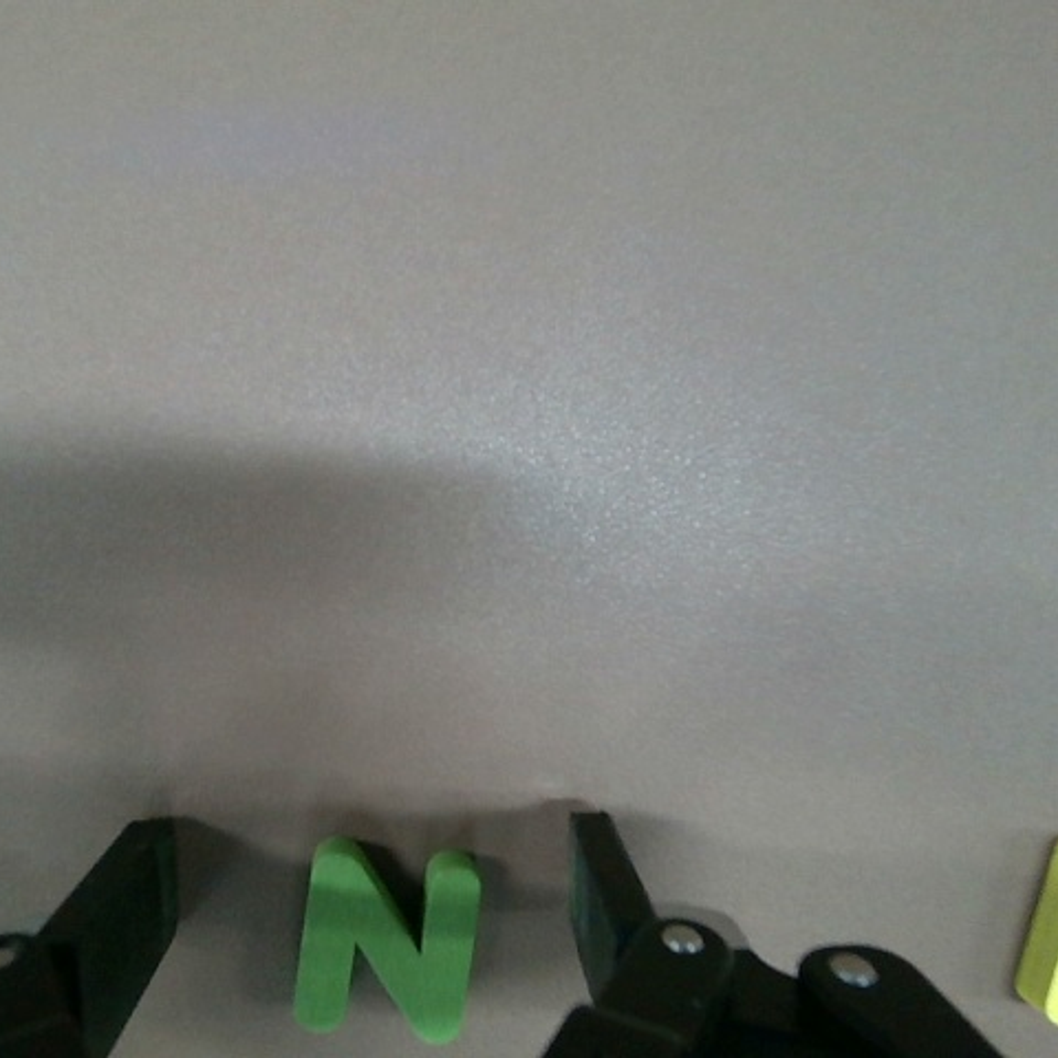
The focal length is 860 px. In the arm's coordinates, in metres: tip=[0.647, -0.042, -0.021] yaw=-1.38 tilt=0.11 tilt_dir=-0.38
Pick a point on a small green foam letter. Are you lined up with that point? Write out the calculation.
Small green foam letter: pixel (351, 913)
Going straight down, the gripper lands at: (371, 843)
Offset right in the image ≈ -0.004 m
Offset up in the image ≈ -0.004 m
Image right, in the arm's axes = (cos(yaw), sin(yaw)) = (cos(-1.38), sin(-1.38)) = (0.190, -0.982)
Image up, in the arm's axes = (-sin(yaw), cos(yaw)) = (0.982, 0.190)
Move = offset right × image right + offset up × image up = -0.004 × (0.190, -0.982) + (-0.004) × (0.982, 0.190) = (-0.005, 0.003) m
New position = tip + move = (0.647, -0.042) + (-0.005, 0.003) = (0.642, -0.039) m
Length of the move = √((-0.005)² + 0.003²) = 0.006 m
Lined up (within 0.02 m)? 0.006 < 0.02, so yes
